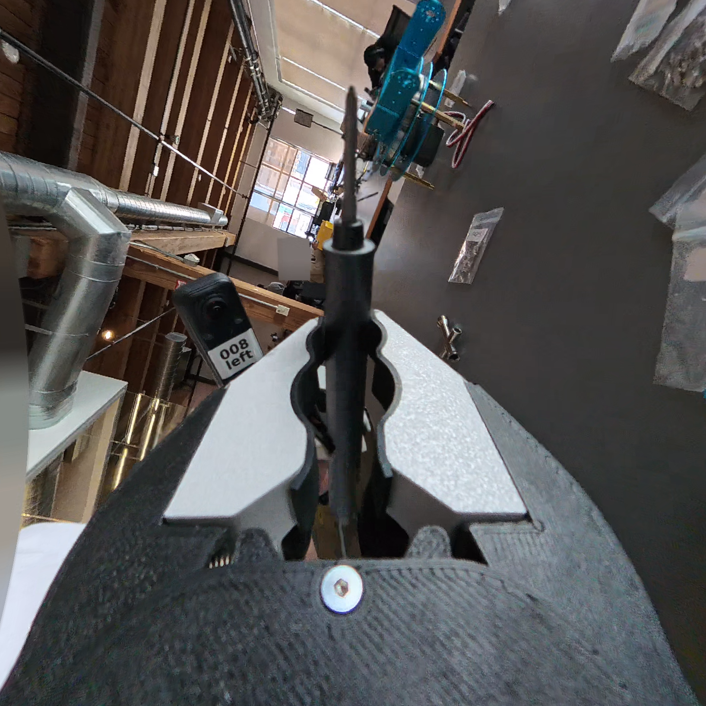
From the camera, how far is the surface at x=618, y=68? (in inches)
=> 7.6 inches
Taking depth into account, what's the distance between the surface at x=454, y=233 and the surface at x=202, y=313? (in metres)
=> 0.234 metres
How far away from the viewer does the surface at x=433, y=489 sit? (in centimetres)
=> 6.8 centimetres
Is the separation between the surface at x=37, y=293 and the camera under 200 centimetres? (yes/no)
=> no
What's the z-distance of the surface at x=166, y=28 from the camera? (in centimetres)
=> 393.3 centimetres
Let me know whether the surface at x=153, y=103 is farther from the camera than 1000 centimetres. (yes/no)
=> no
